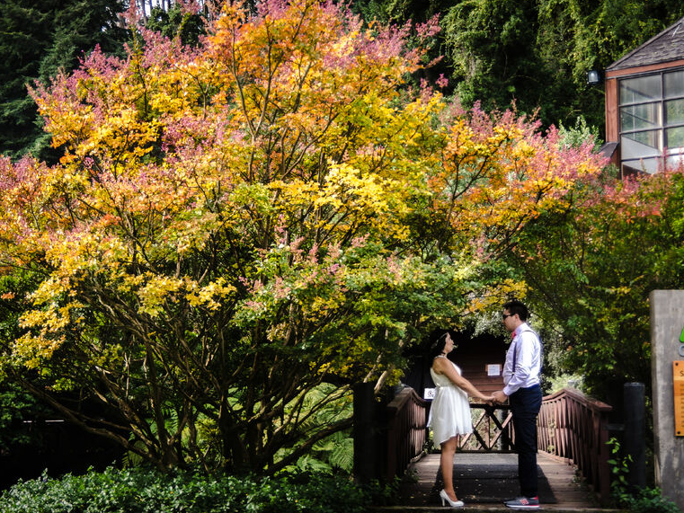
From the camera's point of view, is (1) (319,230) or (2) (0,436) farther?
(2) (0,436)

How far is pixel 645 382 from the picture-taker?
1089 cm

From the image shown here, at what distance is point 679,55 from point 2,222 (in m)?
18.2

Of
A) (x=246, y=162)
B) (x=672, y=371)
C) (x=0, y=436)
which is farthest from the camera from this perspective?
(x=0, y=436)

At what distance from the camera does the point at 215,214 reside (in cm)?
921

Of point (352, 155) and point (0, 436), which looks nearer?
point (352, 155)

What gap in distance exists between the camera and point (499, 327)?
17.8 metres

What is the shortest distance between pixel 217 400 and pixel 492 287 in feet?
12.0

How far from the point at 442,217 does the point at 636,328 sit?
2.67 m

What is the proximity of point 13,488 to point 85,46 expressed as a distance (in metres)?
32.2

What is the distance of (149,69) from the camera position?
10.4 meters

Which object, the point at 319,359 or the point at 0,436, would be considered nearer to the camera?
the point at 319,359

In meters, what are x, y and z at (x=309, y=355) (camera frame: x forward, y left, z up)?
(9.37, 0.34, -1.05)

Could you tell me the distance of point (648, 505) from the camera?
8023mm

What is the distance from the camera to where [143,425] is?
36.5ft

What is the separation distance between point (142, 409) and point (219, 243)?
4.12 metres

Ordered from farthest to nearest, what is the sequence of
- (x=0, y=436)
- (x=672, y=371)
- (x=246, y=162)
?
1. (x=0, y=436)
2. (x=246, y=162)
3. (x=672, y=371)

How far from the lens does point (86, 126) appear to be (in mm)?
9618

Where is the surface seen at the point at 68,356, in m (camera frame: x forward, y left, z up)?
(11.34, 3.53, -1.29)

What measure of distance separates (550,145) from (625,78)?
43.2 ft

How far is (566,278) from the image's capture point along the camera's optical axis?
11.1m

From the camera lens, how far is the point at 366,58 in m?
9.81

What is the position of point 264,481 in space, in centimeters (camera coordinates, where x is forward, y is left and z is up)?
(899, 79, -229)
